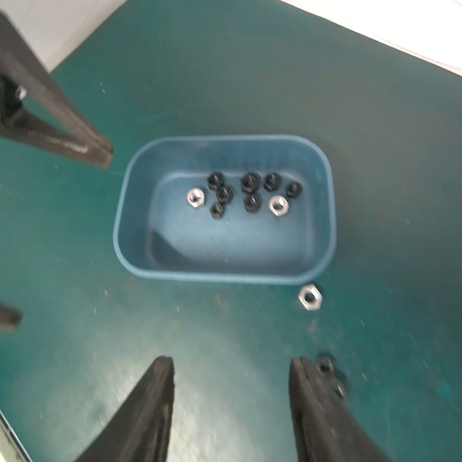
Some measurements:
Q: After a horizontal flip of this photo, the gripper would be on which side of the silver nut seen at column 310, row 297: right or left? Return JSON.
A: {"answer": "right"}
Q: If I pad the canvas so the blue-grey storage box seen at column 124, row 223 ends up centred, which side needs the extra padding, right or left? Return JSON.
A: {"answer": "left"}
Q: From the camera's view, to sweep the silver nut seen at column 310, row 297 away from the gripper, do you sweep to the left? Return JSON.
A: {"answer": "no"}
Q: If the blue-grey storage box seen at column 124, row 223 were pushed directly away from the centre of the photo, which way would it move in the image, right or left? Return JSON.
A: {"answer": "left"}
